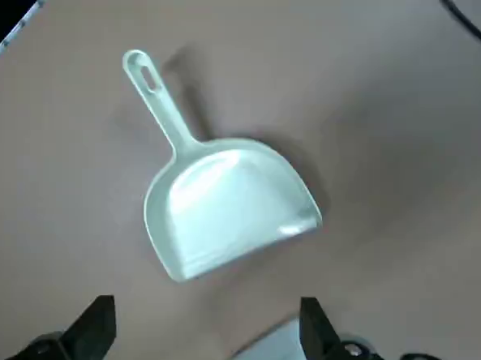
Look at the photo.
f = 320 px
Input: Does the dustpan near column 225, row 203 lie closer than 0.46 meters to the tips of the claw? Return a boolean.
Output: true
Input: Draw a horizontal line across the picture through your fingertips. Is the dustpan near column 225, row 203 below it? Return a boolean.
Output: false
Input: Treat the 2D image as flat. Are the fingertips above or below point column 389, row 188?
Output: below
